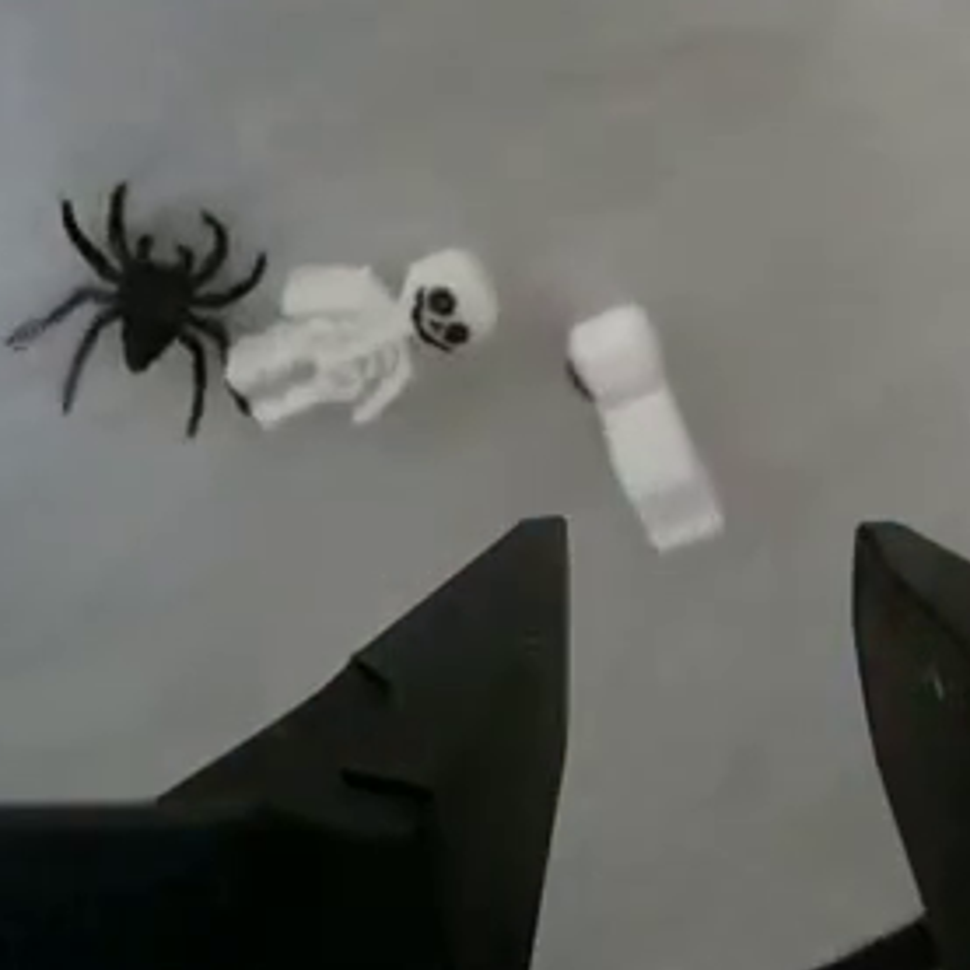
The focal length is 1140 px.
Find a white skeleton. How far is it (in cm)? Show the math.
Position in the image: (362, 337)
Edge pixels: (226, 358), (494, 324)
Size in pixels = √((494 − 226)² + (358 − 324)²) = 270 px
Real size ≈ 3.4 cm
Depth = focal length × real size / size in pixels = 1140 × 3.4 / 270 = 14.4 cm
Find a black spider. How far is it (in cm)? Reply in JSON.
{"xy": [141, 309], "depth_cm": 14.4}
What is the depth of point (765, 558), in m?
0.185
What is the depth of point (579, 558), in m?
0.178
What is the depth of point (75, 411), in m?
0.153
